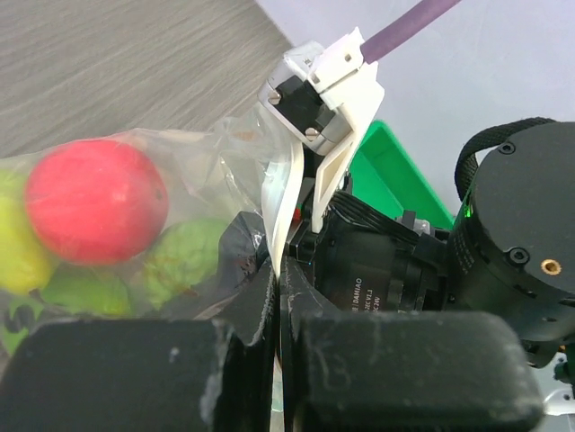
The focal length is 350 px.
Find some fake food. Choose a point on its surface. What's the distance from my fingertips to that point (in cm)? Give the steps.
Where the fingertips would meet: at (280, 261), depth ≈ 14.9 cm
Fake food: at (94, 198), depth ≈ 22.4 cm
Ahead = object depth - fingertip depth = 22.4 - 14.9 = 7.5 cm
Right of the fingertips ≈ -12.1 cm
Down from the fingertips ≈ -3.1 cm
Total distance = sqrt(ahead^2 + right^2 + down^2) = sqrt(7.5^2 + (-12.1)^2 + (-3.1)^2) = 14.6 cm
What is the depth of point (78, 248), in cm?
22.3
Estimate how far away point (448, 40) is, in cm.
49.4
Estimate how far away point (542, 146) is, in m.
0.108
